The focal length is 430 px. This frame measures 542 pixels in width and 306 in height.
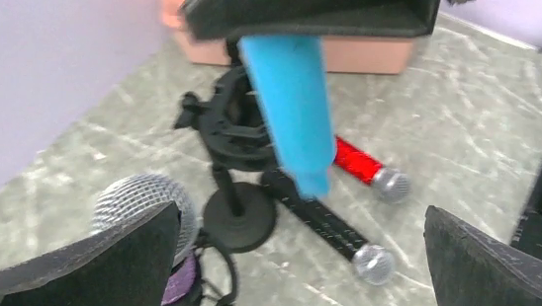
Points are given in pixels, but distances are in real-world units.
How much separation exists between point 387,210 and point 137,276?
21.39 inches

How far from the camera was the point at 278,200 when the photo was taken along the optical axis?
0.636m

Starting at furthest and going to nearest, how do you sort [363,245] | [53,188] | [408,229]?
[53,188], [408,229], [363,245]

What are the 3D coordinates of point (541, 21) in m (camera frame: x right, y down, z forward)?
(0.516, -0.253, 0.765)

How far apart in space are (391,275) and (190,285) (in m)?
0.359

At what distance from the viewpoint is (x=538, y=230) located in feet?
1.874

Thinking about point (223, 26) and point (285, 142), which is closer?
point (223, 26)

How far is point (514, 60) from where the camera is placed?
0.751 m

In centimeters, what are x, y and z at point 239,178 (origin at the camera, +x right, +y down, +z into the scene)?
(-4.7, 4.0, 67.5)

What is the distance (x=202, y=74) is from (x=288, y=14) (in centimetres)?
68.1

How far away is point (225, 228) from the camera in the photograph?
2.013 ft

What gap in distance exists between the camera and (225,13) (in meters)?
0.140

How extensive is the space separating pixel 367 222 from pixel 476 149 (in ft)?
0.732

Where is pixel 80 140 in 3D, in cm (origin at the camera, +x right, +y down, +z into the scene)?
(-31.3, -2.0, 74.6)

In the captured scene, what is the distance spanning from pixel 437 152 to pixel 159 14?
1.834ft

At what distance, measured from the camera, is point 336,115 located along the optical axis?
2.372ft

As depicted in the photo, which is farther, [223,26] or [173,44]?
[173,44]

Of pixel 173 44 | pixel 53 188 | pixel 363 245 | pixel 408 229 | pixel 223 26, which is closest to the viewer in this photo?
pixel 223 26

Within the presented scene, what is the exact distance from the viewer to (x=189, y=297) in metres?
0.285

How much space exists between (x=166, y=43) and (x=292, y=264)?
505 millimetres

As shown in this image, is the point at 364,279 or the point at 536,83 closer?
the point at 364,279

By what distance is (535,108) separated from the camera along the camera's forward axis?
0.690m

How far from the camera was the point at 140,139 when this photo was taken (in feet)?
2.412
